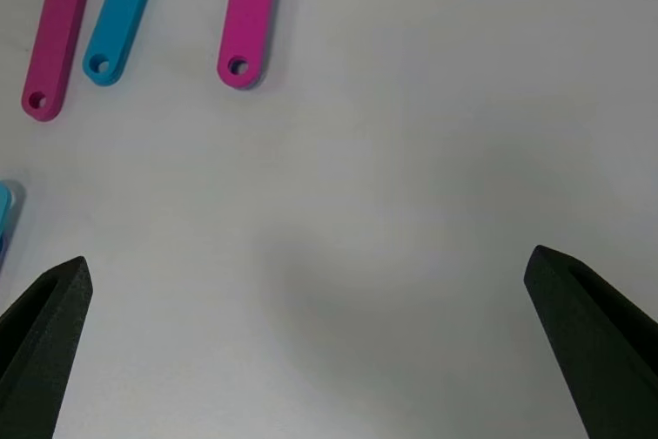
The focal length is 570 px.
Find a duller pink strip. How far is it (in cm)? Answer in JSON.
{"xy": [244, 49], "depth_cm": 25.7}
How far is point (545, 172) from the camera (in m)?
0.243
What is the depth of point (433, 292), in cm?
24.3
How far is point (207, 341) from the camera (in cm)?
25.4
